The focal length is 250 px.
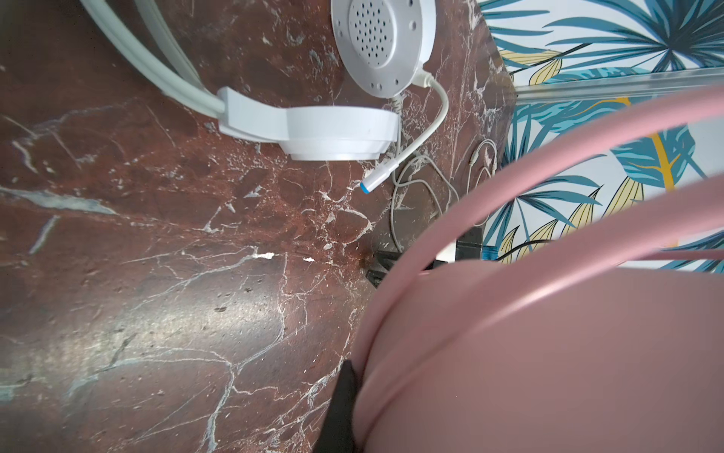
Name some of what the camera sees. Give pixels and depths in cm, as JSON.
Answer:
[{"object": "white headset", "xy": [336, 133], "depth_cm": 15.8}]

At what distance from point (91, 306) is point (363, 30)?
26.8 centimetres

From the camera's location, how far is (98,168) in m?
0.148

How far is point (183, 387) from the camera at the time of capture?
8.25 inches

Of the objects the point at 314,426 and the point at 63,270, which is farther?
the point at 314,426

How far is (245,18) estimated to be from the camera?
0.185 m

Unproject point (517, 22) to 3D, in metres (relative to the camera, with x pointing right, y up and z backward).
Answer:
(0.306, 0.374, -0.499)

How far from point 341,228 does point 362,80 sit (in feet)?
0.489

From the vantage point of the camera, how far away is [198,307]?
0.674 ft

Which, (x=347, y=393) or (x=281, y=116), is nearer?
(x=347, y=393)

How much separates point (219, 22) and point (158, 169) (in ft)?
0.338

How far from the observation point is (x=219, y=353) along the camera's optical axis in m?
0.227

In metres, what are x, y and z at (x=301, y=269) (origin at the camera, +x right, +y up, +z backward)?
(-0.065, -0.044, -0.275)

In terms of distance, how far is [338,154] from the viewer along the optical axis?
17.3 centimetres

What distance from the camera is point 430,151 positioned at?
0.421 metres

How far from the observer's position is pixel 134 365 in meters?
0.181

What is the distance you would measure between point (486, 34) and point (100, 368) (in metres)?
0.668

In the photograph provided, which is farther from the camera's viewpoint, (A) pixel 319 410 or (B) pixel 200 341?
(A) pixel 319 410
